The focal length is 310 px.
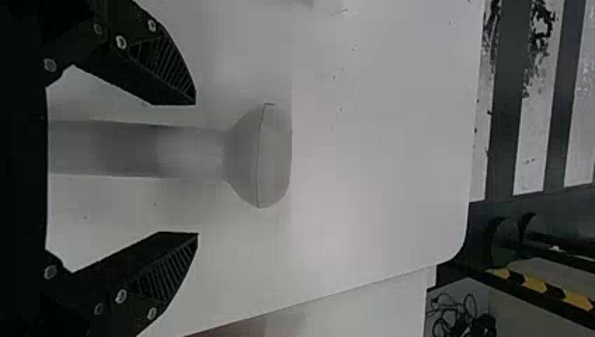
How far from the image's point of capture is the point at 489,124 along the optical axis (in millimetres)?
1716

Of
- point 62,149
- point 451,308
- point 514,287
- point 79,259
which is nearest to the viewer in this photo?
point 62,149

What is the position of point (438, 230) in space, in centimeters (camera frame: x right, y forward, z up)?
(16.8, 37.4, -7.8)

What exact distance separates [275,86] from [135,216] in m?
0.142

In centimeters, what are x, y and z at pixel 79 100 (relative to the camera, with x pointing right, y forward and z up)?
(-13.7, 18.6, 4.1)

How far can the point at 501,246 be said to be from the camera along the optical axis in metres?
1.841

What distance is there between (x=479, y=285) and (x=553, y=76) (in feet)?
4.852

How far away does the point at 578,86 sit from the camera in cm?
224.0

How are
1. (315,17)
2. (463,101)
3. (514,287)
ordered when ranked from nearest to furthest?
1. (315,17)
2. (463,101)
3. (514,287)

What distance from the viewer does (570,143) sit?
2.271 metres

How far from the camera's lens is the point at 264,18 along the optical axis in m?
0.239

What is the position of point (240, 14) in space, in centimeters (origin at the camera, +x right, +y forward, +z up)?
(-4.6, 22.9, 11.5)

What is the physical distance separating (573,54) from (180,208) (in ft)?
9.482

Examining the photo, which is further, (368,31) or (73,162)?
(368,31)

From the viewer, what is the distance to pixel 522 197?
6.568ft

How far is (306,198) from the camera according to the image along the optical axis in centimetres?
27.4

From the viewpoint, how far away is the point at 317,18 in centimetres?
26.2

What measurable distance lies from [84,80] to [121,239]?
0.104 m

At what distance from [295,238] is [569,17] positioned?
2.756 metres

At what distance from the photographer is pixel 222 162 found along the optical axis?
6.98 inches

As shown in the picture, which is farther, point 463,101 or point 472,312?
point 472,312

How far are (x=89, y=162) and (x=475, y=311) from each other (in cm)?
222.6

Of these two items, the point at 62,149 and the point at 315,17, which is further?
the point at 315,17
